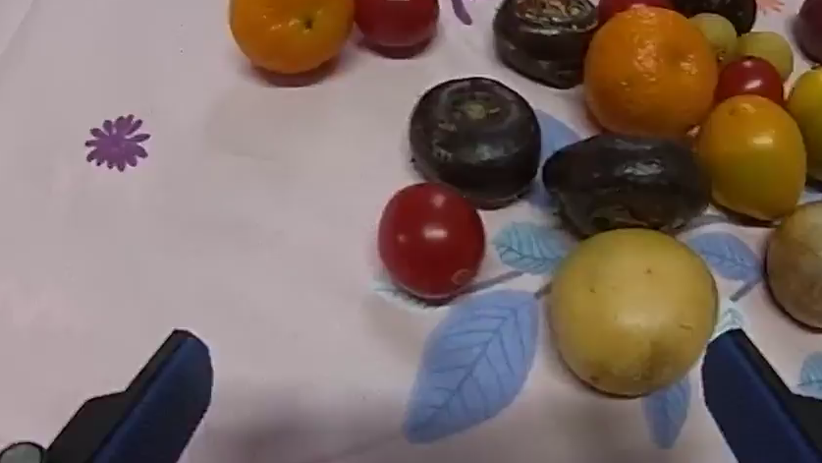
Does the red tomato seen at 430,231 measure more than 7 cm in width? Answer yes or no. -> No.
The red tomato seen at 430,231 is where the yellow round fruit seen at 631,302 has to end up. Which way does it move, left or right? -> Left.
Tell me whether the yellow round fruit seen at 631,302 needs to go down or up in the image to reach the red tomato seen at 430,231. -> Up.
